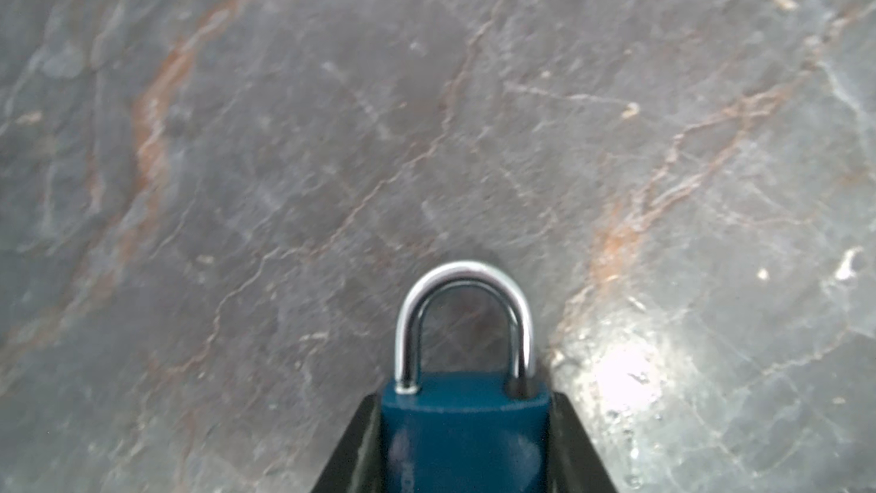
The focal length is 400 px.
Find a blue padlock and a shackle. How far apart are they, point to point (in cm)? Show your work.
Blue padlock: at (461, 427), depth ≈ 8.2 cm
Shackle: at (461, 274), depth ≈ 9.3 cm
Offset in the image plane ≈ 2.7 cm
Depth offset = 9.3 - 8.2 = 1.1 cm
Straight-line distance = √(offset in the image plane² + depth offset²) = √(2.7² + 1.1²) = 2.9 cm
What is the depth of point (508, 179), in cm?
9.4
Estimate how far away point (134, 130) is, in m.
0.094
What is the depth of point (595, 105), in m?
0.092
